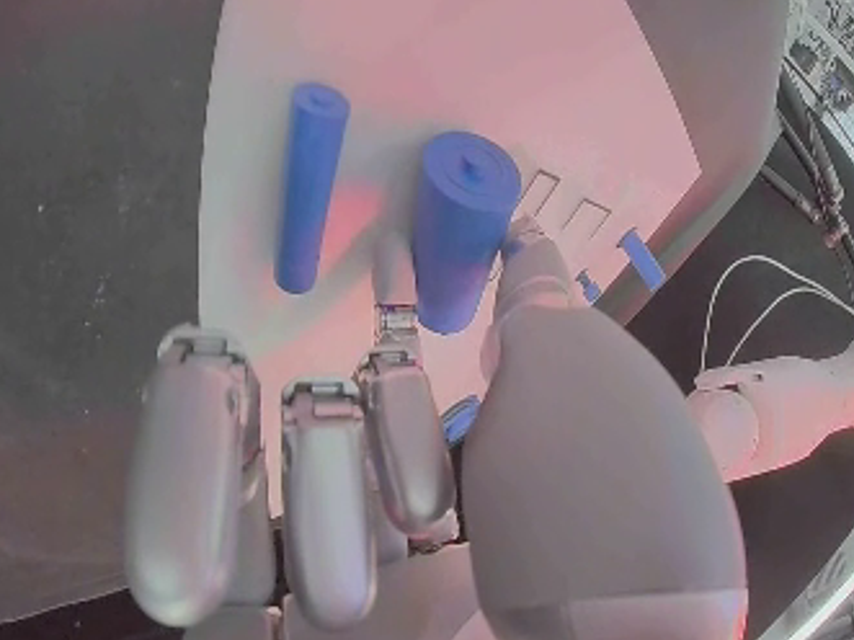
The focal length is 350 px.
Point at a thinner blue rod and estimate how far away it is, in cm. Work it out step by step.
Pixel: (310, 184)
Edge pixels: (284, 289), (324, 87)
Size in the image = √((324 - 284)² + (289 - 87)²) = 206 px
Actual size ≈ 4.9 cm
Distance = focal length × actual size / size in the image = 350 × 4.9 / 206 = 8.3 cm
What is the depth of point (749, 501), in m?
0.754
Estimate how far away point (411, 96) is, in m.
0.091
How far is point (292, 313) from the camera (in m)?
0.127
